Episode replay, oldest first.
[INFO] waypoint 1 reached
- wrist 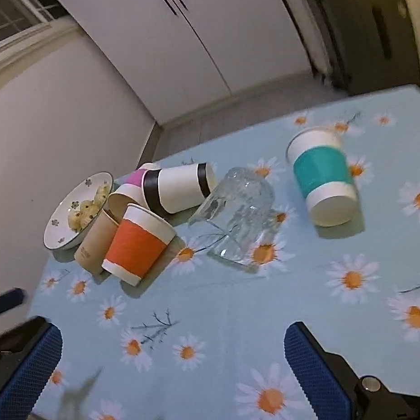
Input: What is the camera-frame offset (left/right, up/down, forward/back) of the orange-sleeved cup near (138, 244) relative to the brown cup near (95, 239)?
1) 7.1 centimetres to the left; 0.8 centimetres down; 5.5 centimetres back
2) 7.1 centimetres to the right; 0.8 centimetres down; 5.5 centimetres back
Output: 2)
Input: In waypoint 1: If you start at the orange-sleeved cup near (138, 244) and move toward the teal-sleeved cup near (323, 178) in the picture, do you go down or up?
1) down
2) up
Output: 2)
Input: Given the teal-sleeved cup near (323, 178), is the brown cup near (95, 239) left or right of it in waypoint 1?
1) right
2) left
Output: 2)
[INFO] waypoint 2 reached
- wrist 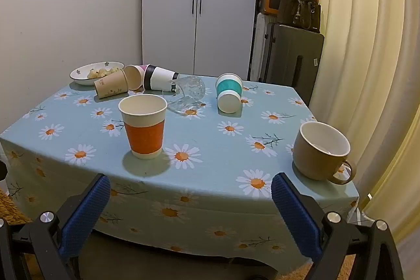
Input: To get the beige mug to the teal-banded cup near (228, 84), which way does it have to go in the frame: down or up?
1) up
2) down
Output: 1)
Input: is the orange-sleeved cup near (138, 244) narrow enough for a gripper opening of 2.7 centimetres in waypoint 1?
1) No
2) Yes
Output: 1)
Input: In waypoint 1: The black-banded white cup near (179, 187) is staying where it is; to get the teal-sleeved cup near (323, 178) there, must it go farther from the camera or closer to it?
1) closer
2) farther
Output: 2)
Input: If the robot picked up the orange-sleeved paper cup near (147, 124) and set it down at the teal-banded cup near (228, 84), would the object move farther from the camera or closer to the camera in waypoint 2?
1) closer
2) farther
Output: 2)
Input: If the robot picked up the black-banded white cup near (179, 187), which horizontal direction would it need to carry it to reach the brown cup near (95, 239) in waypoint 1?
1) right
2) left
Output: 2)
